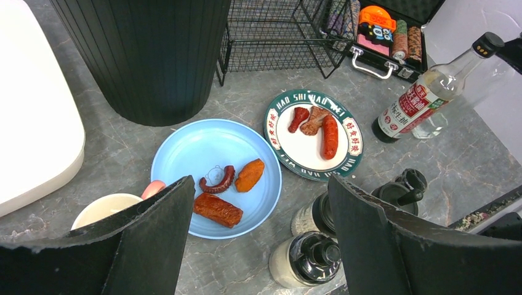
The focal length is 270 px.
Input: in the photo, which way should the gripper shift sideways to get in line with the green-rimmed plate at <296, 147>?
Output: right
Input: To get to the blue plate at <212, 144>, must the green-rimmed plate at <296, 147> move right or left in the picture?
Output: left
